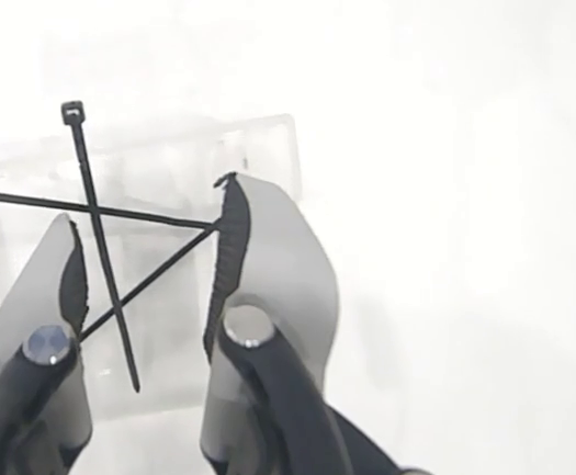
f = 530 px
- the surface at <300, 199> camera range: 0.16 m
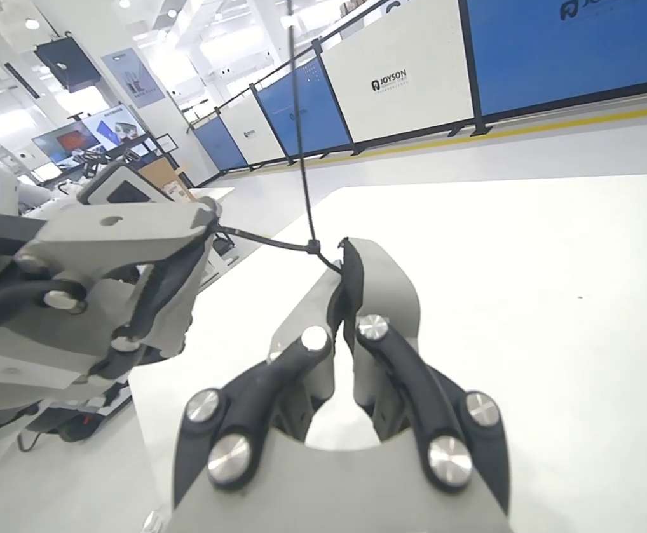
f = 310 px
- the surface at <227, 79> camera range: 5.20 m
